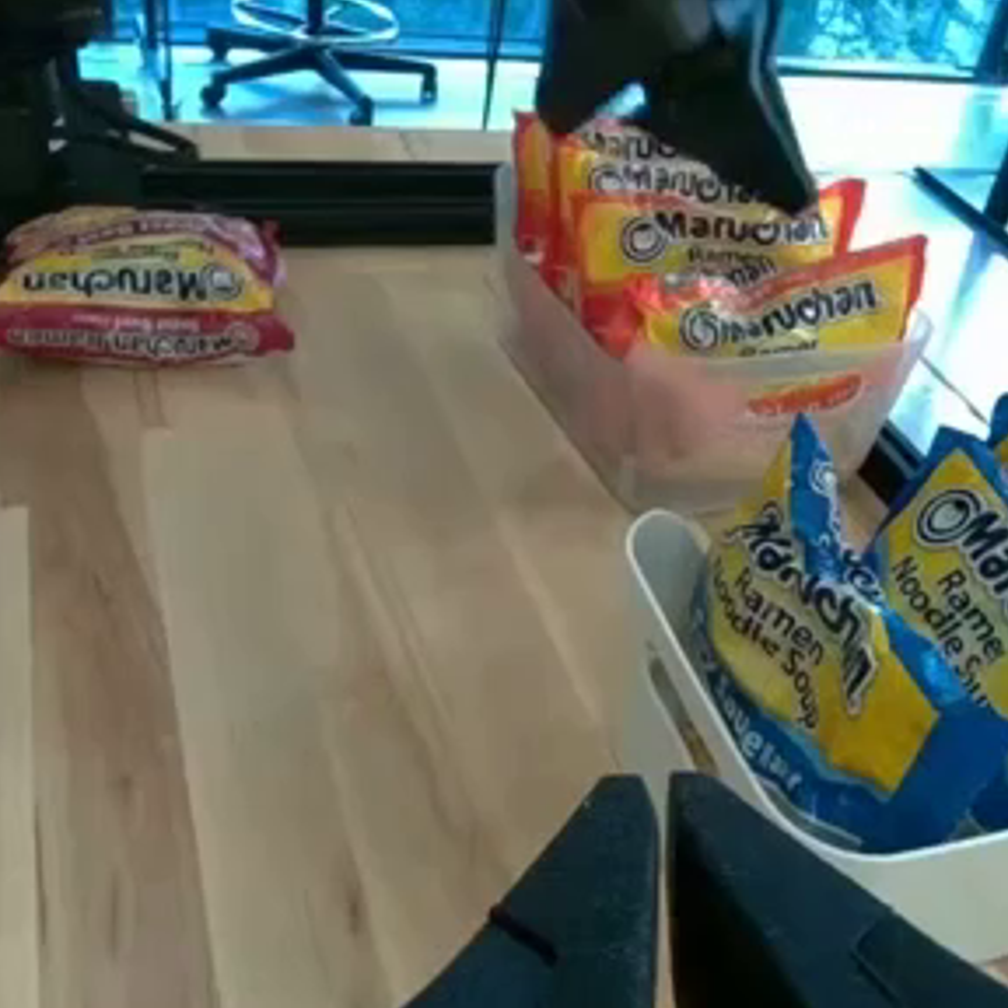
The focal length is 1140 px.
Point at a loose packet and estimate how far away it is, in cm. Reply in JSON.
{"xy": [120, 281], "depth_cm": 50.1}
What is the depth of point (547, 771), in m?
0.376
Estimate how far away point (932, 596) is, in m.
0.335
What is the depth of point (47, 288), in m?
0.492
